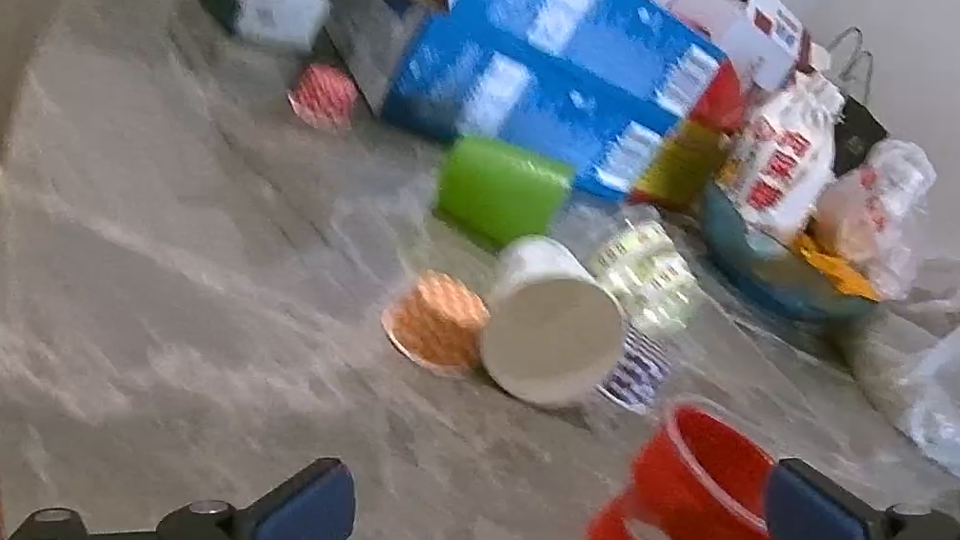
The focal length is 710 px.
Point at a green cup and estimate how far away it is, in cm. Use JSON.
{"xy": [497, 190], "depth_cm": 46.1}
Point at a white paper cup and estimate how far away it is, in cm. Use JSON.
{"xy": [550, 345], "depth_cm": 34.0}
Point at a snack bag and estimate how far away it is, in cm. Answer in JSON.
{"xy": [777, 169], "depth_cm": 68.8}
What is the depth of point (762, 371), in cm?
57.9
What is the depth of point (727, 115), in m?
0.808
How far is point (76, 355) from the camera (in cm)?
20.8
